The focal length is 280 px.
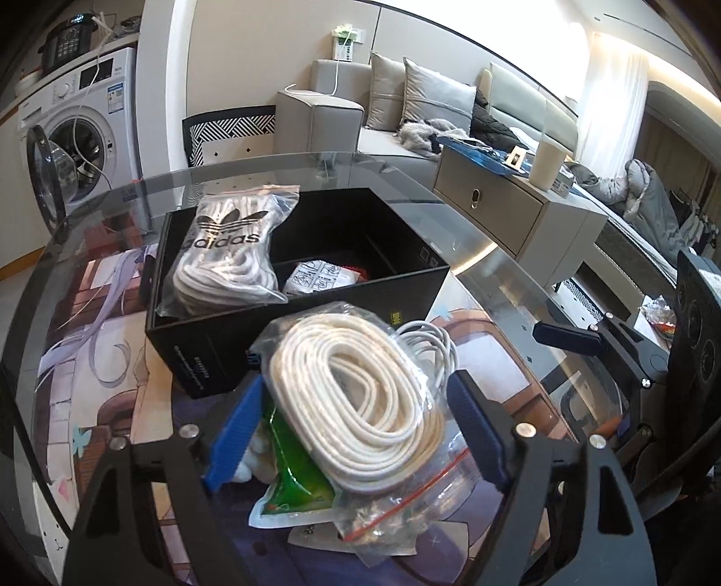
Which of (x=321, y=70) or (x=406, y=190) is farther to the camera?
(x=321, y=70)

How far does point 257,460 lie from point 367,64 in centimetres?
176.0

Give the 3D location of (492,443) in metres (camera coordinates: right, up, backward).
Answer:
(0.039, -0.042, -0.066)

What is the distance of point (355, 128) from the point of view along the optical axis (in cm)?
81.8

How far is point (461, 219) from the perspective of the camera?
0.404 m

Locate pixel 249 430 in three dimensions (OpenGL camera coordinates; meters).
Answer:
(-0.039, -0.046, -0.085)

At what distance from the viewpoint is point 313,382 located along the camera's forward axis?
10.2cm

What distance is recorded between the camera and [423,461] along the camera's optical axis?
0.095m

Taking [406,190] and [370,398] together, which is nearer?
[370,398]

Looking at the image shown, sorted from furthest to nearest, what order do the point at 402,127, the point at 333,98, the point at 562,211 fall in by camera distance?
the point at 402,127 > the point at 333,98 > the point at 562,211

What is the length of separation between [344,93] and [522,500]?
5.432ft

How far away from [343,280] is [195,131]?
5.002 ft

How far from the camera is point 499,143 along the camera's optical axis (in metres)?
1.291

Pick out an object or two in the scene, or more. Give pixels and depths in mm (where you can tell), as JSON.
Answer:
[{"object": "bagged rope coil", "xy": [361, 406]}, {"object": "green packet", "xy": [297, 487], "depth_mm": 94}, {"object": "black box", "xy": [405, 288], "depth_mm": 163}, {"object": "glass tabletop", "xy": [519, 279]}]

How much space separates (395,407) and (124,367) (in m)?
0.199

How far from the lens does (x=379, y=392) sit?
0.353ft

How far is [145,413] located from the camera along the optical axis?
133 millimetres

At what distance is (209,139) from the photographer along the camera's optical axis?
118.1cm
